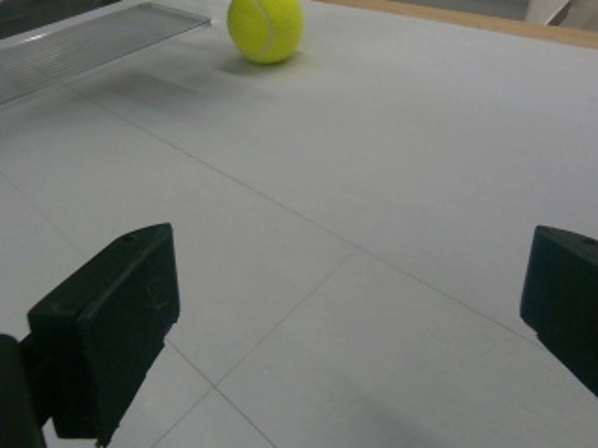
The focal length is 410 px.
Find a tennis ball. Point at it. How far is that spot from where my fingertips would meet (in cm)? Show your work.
Where the fingertips would meet: pixel (343, 255), depth ≈ 11.2 cm
Tennis ball: pixel (264, 21), depth ≈ 33.2 cm
Forward = object depth - fingertip depth = 33.2 - 11.2 = 22.0 cm
Right of the fingertips ≈ -4.7 cm
Down from the fingertips ≈ -17.6 cm
Straight-line distance = √(forward² + right² + down²) = √(22.0² + (-4.7)² + (-17.6)²) = 28.6 cm
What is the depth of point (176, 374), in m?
0.165
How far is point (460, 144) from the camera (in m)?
0.259
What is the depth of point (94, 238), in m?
0.229
